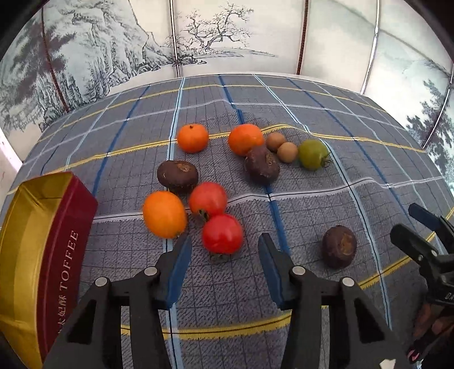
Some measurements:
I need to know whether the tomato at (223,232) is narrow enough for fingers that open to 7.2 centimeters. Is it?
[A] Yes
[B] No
A
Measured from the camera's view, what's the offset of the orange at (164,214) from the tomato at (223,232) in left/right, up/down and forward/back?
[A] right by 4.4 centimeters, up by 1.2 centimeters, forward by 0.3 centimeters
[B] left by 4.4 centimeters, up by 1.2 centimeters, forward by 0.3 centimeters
B
